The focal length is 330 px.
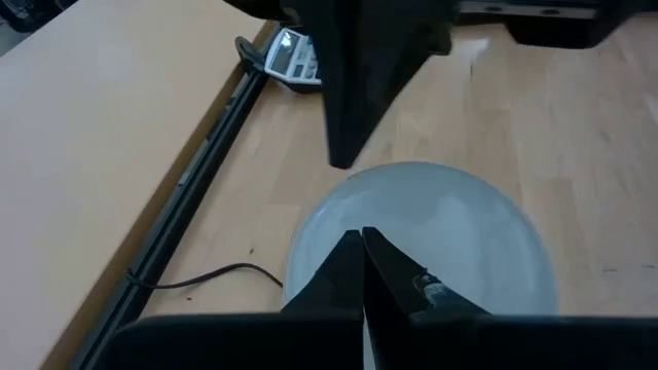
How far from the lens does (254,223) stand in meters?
0.35

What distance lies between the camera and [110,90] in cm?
57.2

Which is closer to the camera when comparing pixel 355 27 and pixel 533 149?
pixel 355 27

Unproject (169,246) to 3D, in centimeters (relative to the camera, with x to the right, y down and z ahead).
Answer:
(-16.7, 6.0, 34.2)

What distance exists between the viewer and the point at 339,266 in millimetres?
78

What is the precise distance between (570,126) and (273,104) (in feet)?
1.16

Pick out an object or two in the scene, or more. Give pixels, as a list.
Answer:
- dome (442, 226)

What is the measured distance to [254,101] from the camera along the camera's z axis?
1.554 ft

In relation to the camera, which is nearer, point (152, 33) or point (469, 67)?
point (469, 67)

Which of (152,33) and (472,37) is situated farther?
(152,33)

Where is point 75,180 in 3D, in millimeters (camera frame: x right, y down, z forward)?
(-346, -11, 445)

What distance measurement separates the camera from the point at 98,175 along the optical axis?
0.44 m

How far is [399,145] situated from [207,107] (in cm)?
29.0

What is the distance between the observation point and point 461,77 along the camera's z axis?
1.378ft

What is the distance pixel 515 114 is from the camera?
1.204ft

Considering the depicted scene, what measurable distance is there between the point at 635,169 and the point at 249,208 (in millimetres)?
375

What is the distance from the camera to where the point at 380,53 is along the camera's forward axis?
0.13m

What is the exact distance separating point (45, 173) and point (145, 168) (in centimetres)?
16.6
